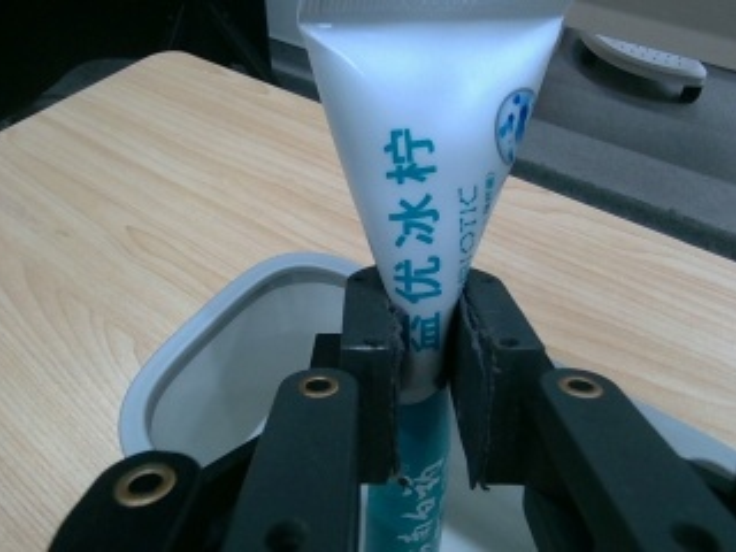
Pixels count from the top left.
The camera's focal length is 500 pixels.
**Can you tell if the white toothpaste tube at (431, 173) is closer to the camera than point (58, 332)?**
yes

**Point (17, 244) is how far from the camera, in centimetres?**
30.4cm

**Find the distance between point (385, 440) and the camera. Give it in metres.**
0.080m

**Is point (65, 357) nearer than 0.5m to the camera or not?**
yes

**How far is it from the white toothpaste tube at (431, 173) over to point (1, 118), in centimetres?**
149.3cm

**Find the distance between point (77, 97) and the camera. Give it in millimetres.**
409mm

